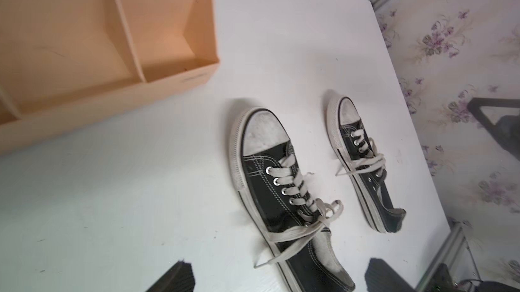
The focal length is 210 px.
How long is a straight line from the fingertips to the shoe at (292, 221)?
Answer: Approximately 18.0 centimeters.
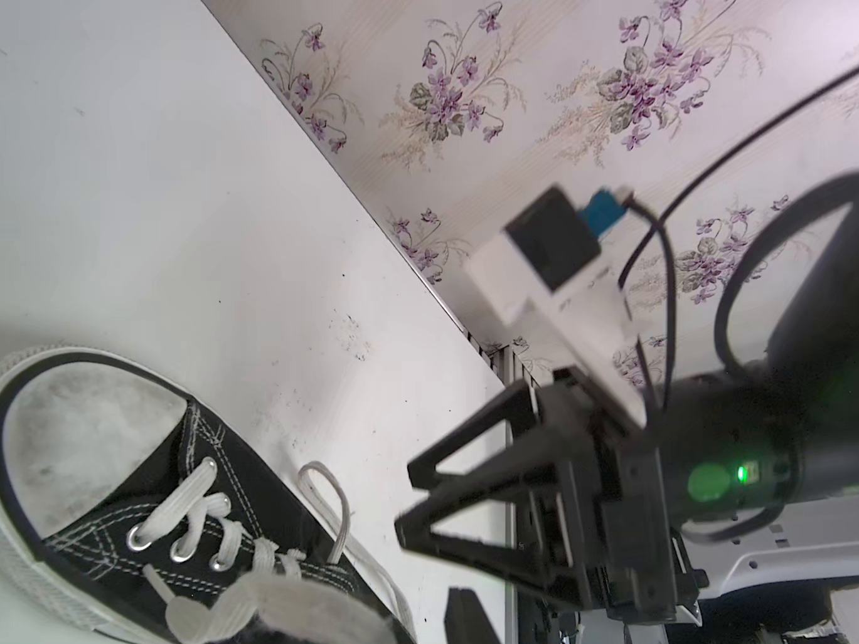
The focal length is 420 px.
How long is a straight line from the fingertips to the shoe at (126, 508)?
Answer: Approximately 11.4 centimeters.
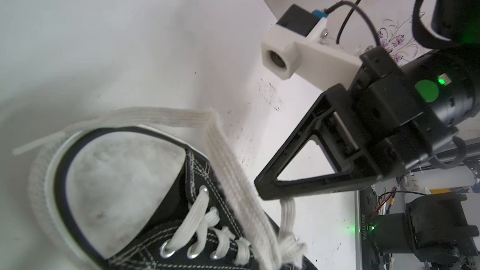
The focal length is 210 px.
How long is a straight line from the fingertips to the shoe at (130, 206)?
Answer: Approximately 7.4 centimeters.
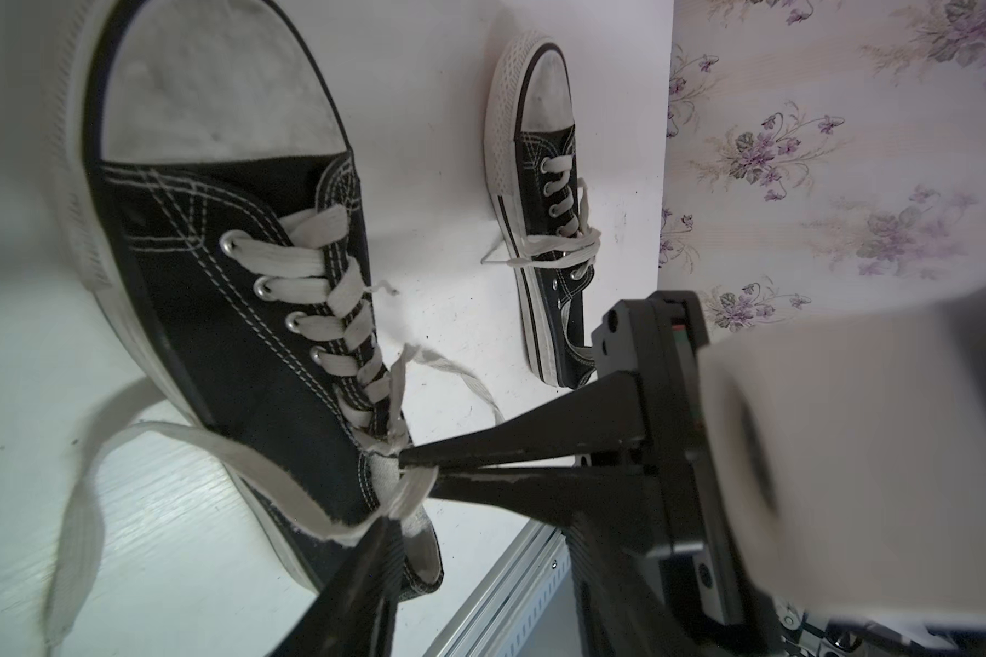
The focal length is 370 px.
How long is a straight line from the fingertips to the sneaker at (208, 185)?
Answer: Approximately 12.4 centimeters.
